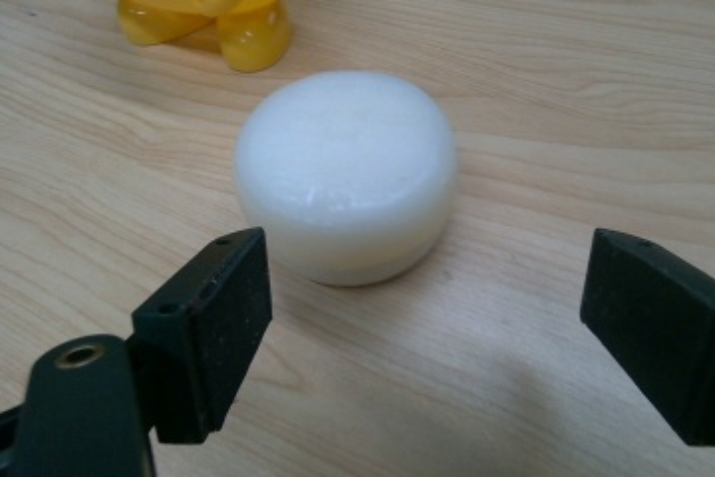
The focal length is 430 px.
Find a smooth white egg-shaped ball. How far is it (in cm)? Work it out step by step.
Position in the image: (346, 148)
Opposite edges: (237, 178), (455, 178)
Size in pixels = 455 - 237 = 218 px
Physical size: about 6.1 cm
Distance = focal length * physical size / size in pixels = 430 * 6.1 / 218 = 12.0 cm
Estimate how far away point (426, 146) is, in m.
0.119
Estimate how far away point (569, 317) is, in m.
0.128
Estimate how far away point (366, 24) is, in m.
0.212
